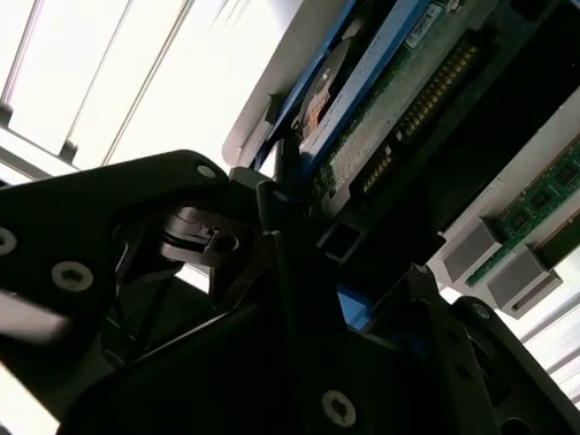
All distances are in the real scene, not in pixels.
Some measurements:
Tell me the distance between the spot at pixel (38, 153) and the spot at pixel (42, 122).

2.0cm

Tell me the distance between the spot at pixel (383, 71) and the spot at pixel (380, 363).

8.6cm

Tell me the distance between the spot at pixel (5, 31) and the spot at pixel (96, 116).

6.0cm

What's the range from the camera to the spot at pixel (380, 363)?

9.0cm

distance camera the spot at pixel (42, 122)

25.8cm

